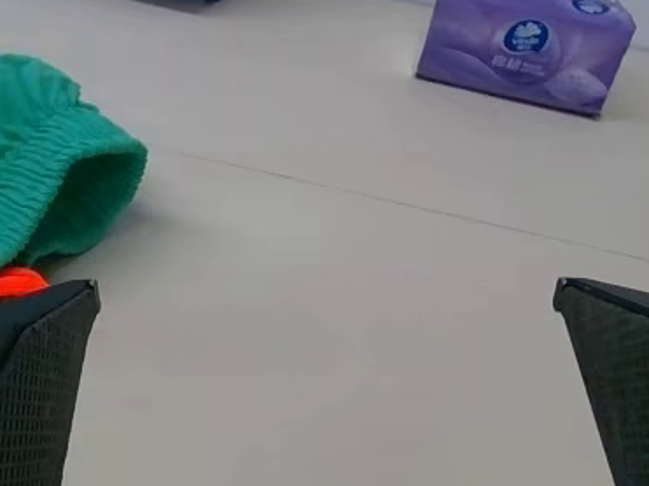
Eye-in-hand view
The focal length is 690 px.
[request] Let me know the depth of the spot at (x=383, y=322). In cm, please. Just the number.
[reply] 23.6
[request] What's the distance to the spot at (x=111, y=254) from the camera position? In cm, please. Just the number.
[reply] 23.3
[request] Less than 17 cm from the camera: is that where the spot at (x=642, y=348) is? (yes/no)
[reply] yes
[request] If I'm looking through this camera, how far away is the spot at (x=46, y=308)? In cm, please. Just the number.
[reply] 8.3
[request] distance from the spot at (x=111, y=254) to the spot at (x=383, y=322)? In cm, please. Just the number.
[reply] 9.5
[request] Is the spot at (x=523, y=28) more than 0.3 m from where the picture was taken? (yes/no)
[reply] yes
